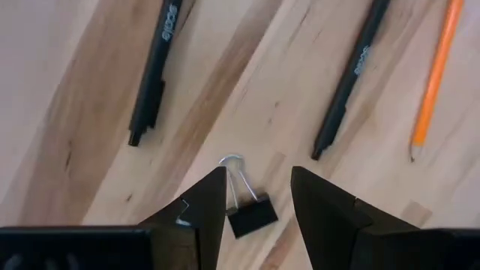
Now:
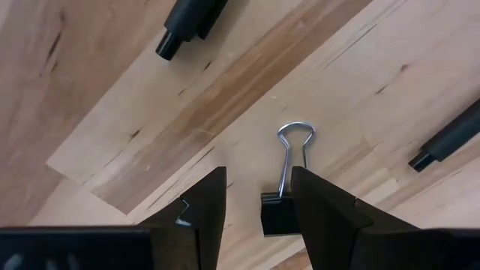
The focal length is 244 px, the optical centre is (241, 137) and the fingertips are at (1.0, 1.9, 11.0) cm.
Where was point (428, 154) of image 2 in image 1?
[318, 147]
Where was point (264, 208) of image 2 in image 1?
[229, 220]
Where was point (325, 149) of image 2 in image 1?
[254, 167]
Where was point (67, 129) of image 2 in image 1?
[85, 208]
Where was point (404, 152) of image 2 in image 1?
[306, 150]
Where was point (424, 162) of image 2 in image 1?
[318, 153]
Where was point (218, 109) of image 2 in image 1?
[177, 165]
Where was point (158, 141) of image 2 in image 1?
[145, 198]
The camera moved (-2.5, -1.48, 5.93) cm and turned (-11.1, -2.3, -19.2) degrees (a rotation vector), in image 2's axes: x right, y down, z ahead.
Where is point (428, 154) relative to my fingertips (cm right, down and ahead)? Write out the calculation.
Match in image 1: (318, 147)
Lens distortion: small
With the camera's turn undone = (318, 147) rotated by (11.1, 2.3, 19.2) degrees = (329, 127)
Shift in x = 329 - 428 = -99 px
Pixels from centre = 329 - 241 = 88 px
Depth = (focal length * move right - pixels from centre * move ahead) / shift = (244 * (-2.5) - 88 * 5.93) / (-99) = (-610 - 521.84) / (-99) = -1131.84 / (-99) = 11.4 cm
Right of the camera: about 8.9 cm
Down from the camera: about 0.8 cm
Offset = (right, down, depth) - fingertips = (8.9, 0.8, 11.4) - (1.0, 1.9, 11.0) = (7.9, -1.1, 0.4) cm
Would closing now pinch that exact spot? no
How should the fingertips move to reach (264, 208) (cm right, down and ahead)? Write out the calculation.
Match in image 1: (229, 220)
Lens distortion: small
With the camera's turn undone = (229, 220) rotated by (11.1, 2.3, 19.2) degrees = (221, 164)
Shift in y = 164 - 208 = -44 px
Pixels from centre = 164 - 137 = 27 px
Depth = (focal length * move down - pixels from centre * move ahead) / shift = (244 * (-1.48) - 27 * 5.93) / (-44) = (-361.12 - 160.11) / (-44) = -521.23 / (-44) = 11.8 cm
Right of the camera = (x - centre x) * depth / focal length = (264 - 241) * 11.8 / 244 = 1.1 cm
Down from the camera = (y - centre y) * depth / focal length = (208 - 137) * 11.8 / 244 = 3.4 cm
Offset = (right, down, depth) - fingertips = (1.1, 3.4, 11.8) - (1.0, 1.9, 11.0) = (0.1, 1.5, 0.8) cm
Would closing now pinch that exact spot? maybe
